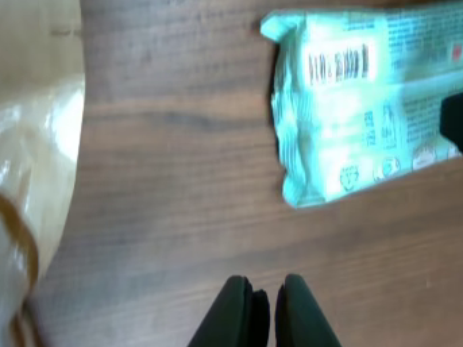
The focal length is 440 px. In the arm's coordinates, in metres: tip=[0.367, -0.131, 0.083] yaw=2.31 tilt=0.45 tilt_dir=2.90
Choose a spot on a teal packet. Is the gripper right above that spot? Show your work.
Teal packet: pixel (371, 66)
Spot straight below the gripper: (169, 182)
Offset right in the picture ≈ 0.076 m
Offset up in the picture ≈ 0.047 m
Picture right, in the arm's axes = (cos(yaw), sin(yaw)) = (cos(2.31), sin(2.31)) = (-0.674, 0.739)
Picture up, in the arm's axes = (-sin(yaw), cos(yaw)) = (-0.739, -0.674)
Move = offset right · picture right + offset up · picture up = 0.076 · (-0.674, 0.739) + 0.047 · (-0.739, -0.674) = (-0.086, 0.024) m
Goal = tip + move = (0.367, -0.131) + (-0.086, 0.024) = (0.281, -0.107) m
Length of the move = √((-0.086)² + 0.024²) = 0.089 m
Lined up (within 0.02 m)? 0.089 ≥ 0.02, so no
